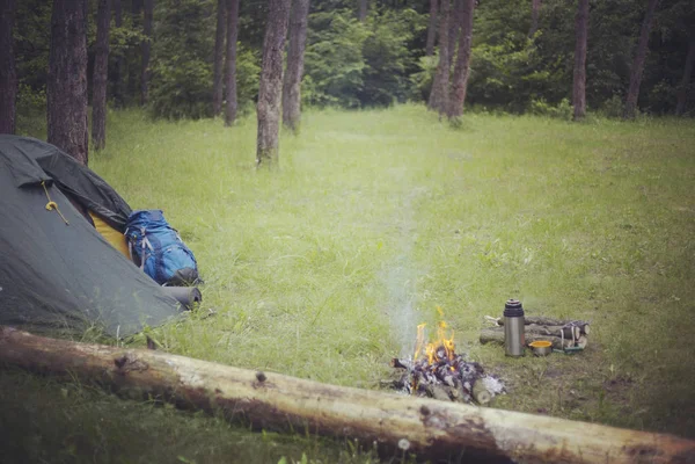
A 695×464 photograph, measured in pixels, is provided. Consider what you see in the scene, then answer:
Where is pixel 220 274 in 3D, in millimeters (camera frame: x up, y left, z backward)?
(-533, 1599, -7504)

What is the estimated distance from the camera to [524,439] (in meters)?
3.29

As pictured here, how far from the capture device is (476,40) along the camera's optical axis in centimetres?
3294

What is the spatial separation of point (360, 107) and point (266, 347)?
32887 millimetres

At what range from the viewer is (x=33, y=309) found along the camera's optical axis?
5.43 m

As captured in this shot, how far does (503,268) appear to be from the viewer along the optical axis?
7.71 metres

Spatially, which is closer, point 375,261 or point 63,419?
point 63,419

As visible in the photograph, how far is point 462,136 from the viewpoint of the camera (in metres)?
20.4

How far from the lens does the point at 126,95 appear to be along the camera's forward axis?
3672 cm

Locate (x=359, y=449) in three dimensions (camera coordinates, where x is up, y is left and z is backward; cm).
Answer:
(-134, -7, -366)

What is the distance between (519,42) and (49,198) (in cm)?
2970

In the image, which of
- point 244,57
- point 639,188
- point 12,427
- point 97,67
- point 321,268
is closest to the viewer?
point 12,427

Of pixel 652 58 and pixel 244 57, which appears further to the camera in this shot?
pixel 244 57

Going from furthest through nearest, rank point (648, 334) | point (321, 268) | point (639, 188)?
point (639, 188) > point (321, 268) > point (648, 334)

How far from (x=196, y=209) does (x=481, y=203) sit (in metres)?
5.20

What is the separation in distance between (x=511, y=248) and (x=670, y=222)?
9.64 ft

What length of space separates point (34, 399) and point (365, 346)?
2753 millimetres

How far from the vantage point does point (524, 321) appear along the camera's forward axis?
18.1ft

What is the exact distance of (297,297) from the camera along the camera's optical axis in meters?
6.82

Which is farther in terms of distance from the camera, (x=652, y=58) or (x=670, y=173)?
(x=652, y=58)

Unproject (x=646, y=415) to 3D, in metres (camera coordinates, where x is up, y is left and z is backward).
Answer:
(-1.33, -2.16, -4.30)

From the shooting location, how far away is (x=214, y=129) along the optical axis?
72.1 ft

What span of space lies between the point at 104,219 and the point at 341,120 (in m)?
22.3
